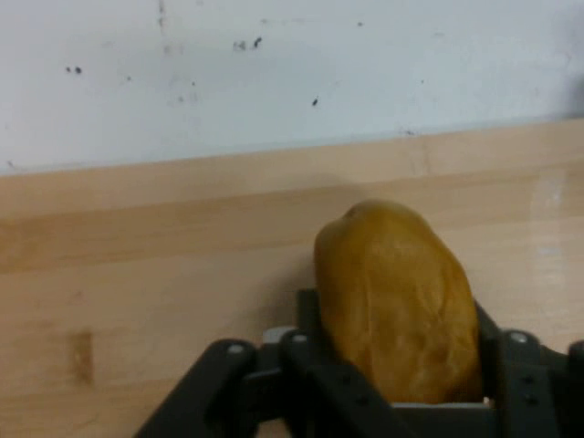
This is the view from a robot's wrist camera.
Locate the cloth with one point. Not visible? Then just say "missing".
missing
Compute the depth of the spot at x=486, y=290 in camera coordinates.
~21.0 centimetres
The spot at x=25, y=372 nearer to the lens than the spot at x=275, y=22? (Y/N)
Y
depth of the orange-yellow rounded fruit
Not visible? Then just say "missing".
~13.8 centimetres
